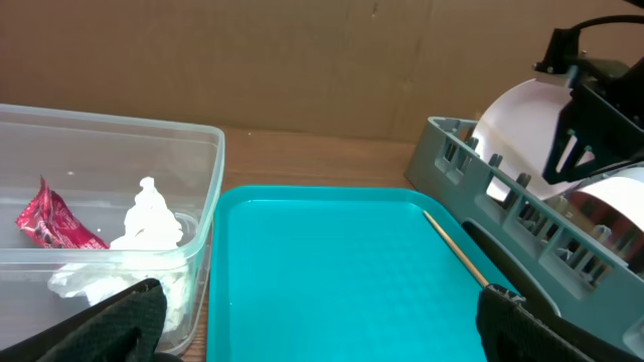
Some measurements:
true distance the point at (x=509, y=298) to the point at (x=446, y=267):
307 millimeters
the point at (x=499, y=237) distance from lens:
367 millimeters
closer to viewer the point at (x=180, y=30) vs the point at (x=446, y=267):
the point at (x=446, y=267)
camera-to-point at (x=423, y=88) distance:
623 millimeters
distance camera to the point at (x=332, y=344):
264 millimeters
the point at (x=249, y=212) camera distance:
388 millimeters
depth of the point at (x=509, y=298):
82 millimeters
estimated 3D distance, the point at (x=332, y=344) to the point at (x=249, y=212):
183 millimeters
